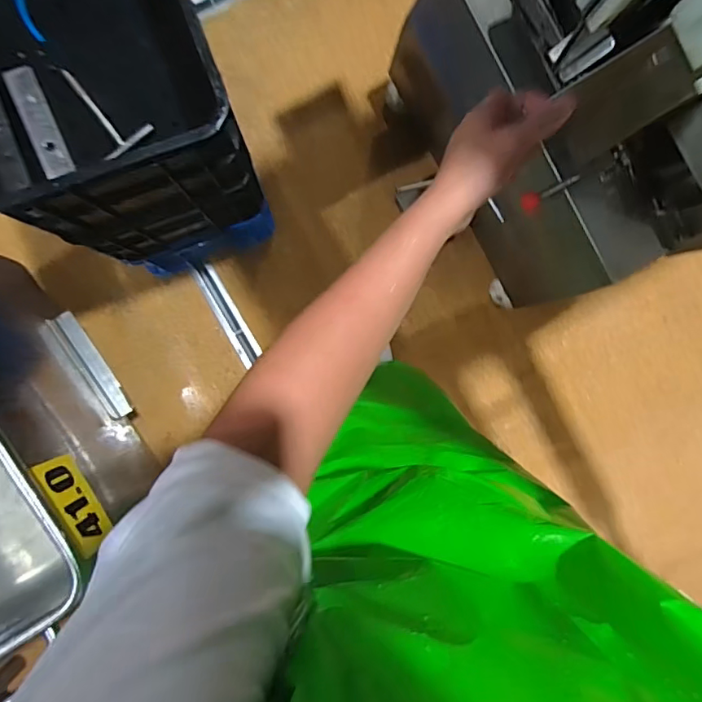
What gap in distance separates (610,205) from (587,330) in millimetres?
559

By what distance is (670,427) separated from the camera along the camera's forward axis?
1.479 meters

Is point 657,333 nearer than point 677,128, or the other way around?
point 677,128

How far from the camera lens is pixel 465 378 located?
144.0 centimetres

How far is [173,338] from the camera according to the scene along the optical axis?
4.513 ft

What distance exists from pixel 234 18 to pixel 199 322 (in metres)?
0.790

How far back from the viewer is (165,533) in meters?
0.221

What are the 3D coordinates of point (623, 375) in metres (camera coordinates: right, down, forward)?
(0.777, 0.069, 1.475)

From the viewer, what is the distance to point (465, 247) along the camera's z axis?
136.7 centimetres

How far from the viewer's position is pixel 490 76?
97.4 cm

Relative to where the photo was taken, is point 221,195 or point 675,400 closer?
point 221,195

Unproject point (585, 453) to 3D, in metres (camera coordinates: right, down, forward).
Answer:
(0.660, 0.288, 1.457)

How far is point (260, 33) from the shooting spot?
4.412ft

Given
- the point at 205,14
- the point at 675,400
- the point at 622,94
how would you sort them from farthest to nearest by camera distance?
1. the point at 675,400
2. the point at 205,14
3. the point at 622,94

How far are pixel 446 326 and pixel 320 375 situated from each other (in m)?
1.123

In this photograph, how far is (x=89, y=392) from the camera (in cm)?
105.5

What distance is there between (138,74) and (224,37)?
0.572 m

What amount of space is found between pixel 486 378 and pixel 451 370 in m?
0.103

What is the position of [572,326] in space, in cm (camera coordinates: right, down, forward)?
(62.0, -6.7, 144.4)

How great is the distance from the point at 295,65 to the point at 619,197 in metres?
0.882

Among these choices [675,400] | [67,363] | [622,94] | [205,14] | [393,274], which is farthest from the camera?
[675,400]

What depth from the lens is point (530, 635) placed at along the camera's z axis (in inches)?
8.58

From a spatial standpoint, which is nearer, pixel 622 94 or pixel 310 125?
pixel 622 94
